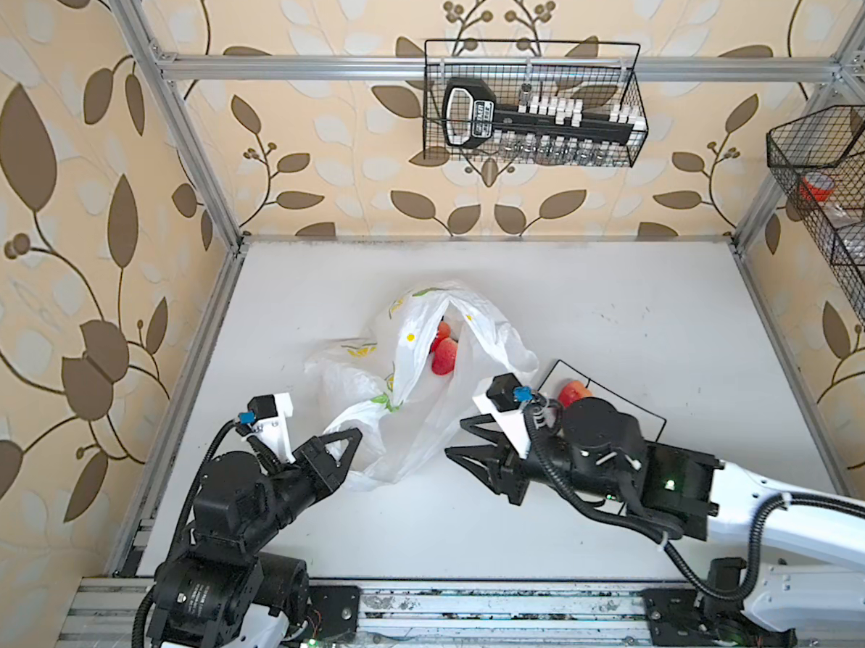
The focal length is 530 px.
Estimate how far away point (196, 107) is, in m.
1.022
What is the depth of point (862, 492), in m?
0.909
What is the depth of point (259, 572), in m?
0.546
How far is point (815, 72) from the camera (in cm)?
92.7
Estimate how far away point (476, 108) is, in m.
0.848
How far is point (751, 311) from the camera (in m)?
1.112
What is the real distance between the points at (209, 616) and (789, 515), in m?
0.532
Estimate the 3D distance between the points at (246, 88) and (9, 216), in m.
0.463
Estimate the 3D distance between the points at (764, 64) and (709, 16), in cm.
13.9
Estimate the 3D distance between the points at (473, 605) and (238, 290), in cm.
77.7
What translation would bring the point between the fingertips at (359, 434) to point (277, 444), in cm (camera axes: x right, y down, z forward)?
-8.5, -0.7, -7.4
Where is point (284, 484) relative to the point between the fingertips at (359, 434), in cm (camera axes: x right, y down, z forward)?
-6.6, 2.8, -10.8
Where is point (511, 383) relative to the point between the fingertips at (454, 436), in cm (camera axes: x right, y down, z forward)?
6.1, -8.3, -9.6
